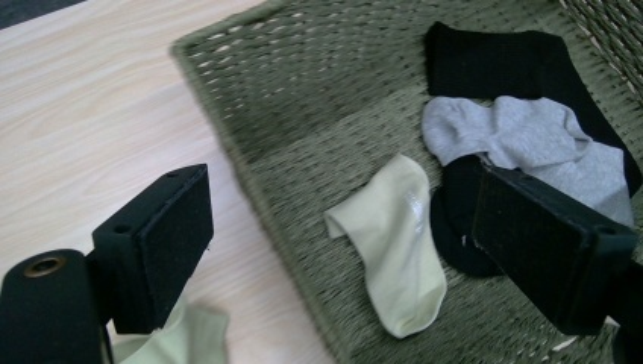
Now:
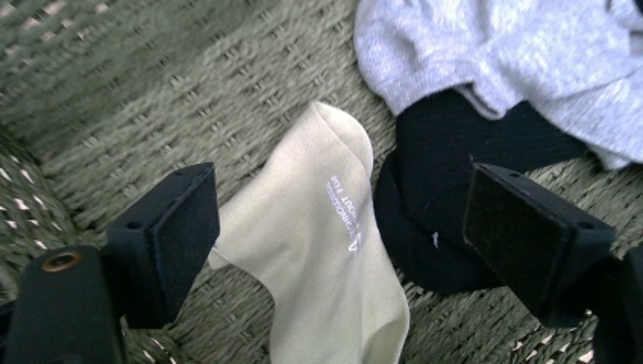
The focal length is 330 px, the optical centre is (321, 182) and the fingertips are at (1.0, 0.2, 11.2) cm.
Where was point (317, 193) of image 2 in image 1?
[398, 200]
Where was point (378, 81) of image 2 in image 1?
[434, 146]
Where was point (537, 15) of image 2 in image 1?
[523, 124]
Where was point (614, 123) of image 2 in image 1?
[569, 185]
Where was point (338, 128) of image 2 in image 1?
[412, 168]
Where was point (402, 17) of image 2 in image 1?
[450, 115]
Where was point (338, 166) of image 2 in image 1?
[412, 186]
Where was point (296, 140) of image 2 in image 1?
[388, 171]
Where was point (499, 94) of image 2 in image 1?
[503, 161]
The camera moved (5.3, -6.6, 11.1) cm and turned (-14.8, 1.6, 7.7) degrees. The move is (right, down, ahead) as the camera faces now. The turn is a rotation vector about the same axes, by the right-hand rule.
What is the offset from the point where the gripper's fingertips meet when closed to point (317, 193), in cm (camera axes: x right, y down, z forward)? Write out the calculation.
Match in image 1: (398, 200)
Lens distortion: small
Corrected for the turn = (398, 200) rotated by (14.8, -1.6, -7.7) degrees = (386, 104)
Shift in y = 104 - 193 = -89 px
Pixels from centre = 104 - 182 = -78 px
Depth = (focal length * move down - pixels from centre * move ahead) / shift = (330 * (-6.6) - (-78) * 11.1) / (-89) = (-2178 - (-865.8)) / (-89) = -1312.2 / (-89) = 14.7 cm
Right of the camera = (x - centre x) * depth / focal length = (317 - 321) * 14.7 / 330 = -0.2 cm
Down from the camera = (y - centre y) * depth / focal length = (193 - 182) * 14.7 / 330 = 0.5 cm
Offset = (right, down, depth) - fingertips = (-0.2, 0.5, 14.7) - (1.0, 0.2, 11.2) = (-1.2, 0.3, 3.5) cm
Between the fingers? no
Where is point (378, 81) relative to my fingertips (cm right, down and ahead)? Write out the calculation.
Match in image 1: (434, 146)
Lens distortion: small
Corrected for the turn = (434, 146) rotated by (14.8, -1.6, -7.7) degrees = (419, 41)
Shift in x = 419 - 378 = 41 px
Pixels from centre = 419 - 321 = 98 px
Depth = (focal length * move right - pixels from centre * move ahead) / shift = (330 * 5.3 - 98 * 11.1) / 41 = (1749 - 1087.8) / 41 = 661.2 / 41 = 16.1 cm
Right of the camera = (x - centre x) * depth / focal length = (378 - 321) * 16.1 / 330 = 2.8 cm
Down from the camera = (y - centre y) * depth / focal length = (81 - 182) * 16.1 / 330 = -4.9 cm
Offset = (right, down, depth) - fingertips = (2.8, -4.9, 16.1) - (1.0, 0.2, 11.2) = (1.8, -5.1, 4.9) cm
Between the fingers? no
